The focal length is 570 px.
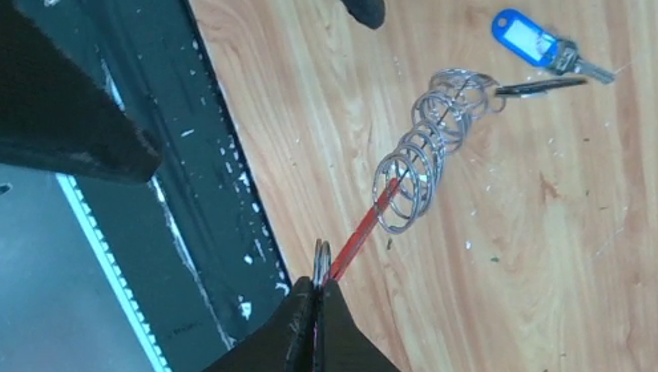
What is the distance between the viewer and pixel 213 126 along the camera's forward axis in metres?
0.40

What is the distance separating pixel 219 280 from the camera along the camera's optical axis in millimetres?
439

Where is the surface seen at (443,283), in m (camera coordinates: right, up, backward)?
(0.089, -0.076, -0.441)

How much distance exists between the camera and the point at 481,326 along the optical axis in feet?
1.49

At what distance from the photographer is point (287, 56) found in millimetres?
382

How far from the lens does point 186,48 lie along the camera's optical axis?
0.38 metres

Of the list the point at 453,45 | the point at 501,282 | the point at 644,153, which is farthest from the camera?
the point at 501,282

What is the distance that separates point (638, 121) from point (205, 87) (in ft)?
0.99

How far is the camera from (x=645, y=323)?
455 millimetres

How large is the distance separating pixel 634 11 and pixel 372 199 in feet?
0.70

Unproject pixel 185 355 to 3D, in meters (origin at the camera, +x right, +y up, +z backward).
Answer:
(-0.116, -0.138, -0.460)

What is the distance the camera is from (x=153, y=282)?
437 millimetres

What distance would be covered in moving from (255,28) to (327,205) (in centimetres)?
13.2

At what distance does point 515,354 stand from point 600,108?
0.21 metres

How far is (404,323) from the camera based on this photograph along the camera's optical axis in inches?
17.84

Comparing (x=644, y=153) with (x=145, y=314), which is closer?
(x=644, y=153)

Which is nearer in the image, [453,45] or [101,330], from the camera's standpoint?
[453,45]

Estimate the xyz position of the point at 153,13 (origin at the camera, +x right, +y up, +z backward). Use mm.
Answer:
(-112, 110, -372)

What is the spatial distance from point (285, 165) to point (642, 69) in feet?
0.83

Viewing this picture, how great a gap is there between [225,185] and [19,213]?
0.15 metres

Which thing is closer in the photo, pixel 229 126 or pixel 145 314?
pixel 229 126

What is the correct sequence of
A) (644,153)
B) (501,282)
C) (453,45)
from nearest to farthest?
1. (453,45)
2. (644,153)
3. (501,282)

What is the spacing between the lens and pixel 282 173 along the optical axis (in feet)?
1.34
